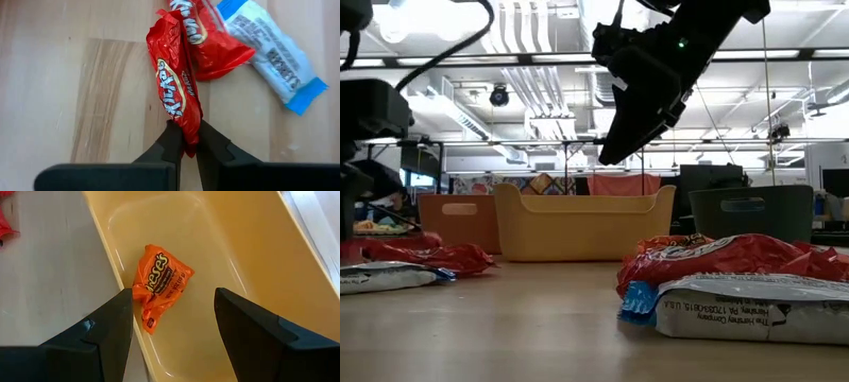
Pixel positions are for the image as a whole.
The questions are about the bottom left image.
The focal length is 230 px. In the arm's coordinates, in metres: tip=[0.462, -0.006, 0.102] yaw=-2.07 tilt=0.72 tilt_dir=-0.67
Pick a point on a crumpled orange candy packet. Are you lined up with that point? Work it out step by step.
Crumpled orange candy packet: pixel (161, 280)
Spot straight below the gripper: (157, 317)
Gap right in the picture: about 0.004 m
Gap up in the picture: about 0.033 m
Picture right, in the arm's axes = (cos(yaw), sin(yaw)) = (cos(-2.07), sin(-2.07)) = (-0.479, -0.878)
Picture up, in the arm's axes = (-sin(yaw), cos(yaw)) = (0.878, -0.479)
Move = gap right * picture right + gap up * picture up = 0.004 * (-0.479, -0.878) + 0.033 * (0.878, -0.479) = (0.027, -0.019) m
Target = tip + move = (0.462, -0.006) + (0.027, -0.019) = (0.489, -0.025) m
Distance to move = sqrt(0.027^2 + (-0.019)^2) = 0.033 m
Lined up (within 0.02 m)? 0.033 >= 0.02, so no
